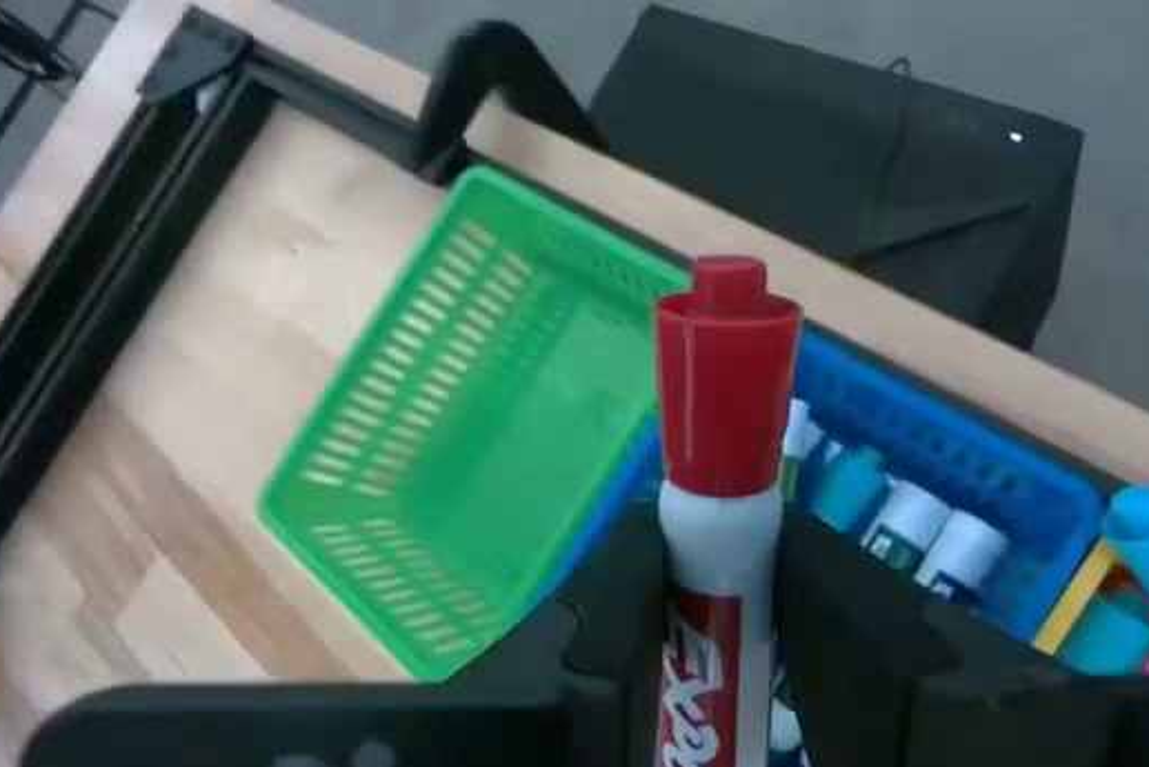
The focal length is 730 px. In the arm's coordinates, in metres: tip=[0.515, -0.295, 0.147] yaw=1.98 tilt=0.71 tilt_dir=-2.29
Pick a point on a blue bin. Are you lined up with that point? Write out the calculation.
Blue bin: pixel (934, 523)
Going straight down, the gripper lands at: (717, 527)
Error right in the picture ≈ 0.033 m
Error up in the picture ≈ 0.012 m
Picture right, in the arm's axes = (cos(yaw), sin(yaw)) = (cos(1.98), sin(1.98)) = (-0.398, 0.917)
Picture up, in the arm's axes = (-sin(yaw), cos(yaw)) = (-0.917, -0.398)
Move = error right × picture right + error up × picture up = 0.033 × (-0.398, 0.917) + 0.012 × (-0.917, -0.398) = (-0.024, 0.025) m
Goal = tip + move = (0.515, -0.295) + (-0.024, 0.025) = (0.491, -0.270) m
Distance to move = √((-0.024)² + 0.025²) = 0.035 m
Lined up (within 0.02 m)? 0.035 ≥ 0.02, so no
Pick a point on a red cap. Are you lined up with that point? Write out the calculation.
Red cap: pixel (727, 387)
Going straight down, the gripper lands at: (717, 527)
Error right in the picture ≈ 0.009 m
Error up in the picture ≈ 0.013 m
Picture right, in the arm's axes = (cos(yaw), sin(yaw)) = (cos(1.98), sin(1.98)) = (-0.398, 0.917)
Picture up, in the arm's axes = (-sin(yaw), cos(yaw)) = (-0.917, -0.398)
Move = error right × picture right + error up × picture up = 0.009 × (-0.398, 0.917) + 0.013 × (-0.917, -0.398) = (-0.016, 0.003) m
Goal = tip + move = (0.515, -0.295) + (-0.016, 0.003) = (0.499, -0.292) m
Distance to move = √((-0.016)² + 0.003²) = 0.016 m
Lined up (within 0.02 m)? 0.016 < 0.02, so yes
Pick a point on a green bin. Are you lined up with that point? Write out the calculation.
Green bin: pixel (456, 423)
Going straight down, the gripper lands at: (717, 527)
Error right in the picture ≈ -0.149 m
Error up in the picture ≈ 0.062 m
Picture right, in the arm's axes = (cos(yaw), sin(yaw)) = (cos(1.98), sin(1.98)) = (-0.398, 0.917)
Picture up, in the arm's axes = (-sin(yaw), cos(yaw)) = (-0.917, -0.398)
Move = error right × picture right + error up × picture up = -0.149 × (-0.398, 0.917) + 0.062 × (-0.917, -0.398) = (0.002, -0.161) m
Goal = tip + move = (0.515, -0.295) + (0.002, -0.161) = (0.517, -0.456) m
Distance to move = √(0.002² + (-0.161)²) = 0.161 m
Lined up (within 0.02 m)? 0.161 ≥ 0.02, so no
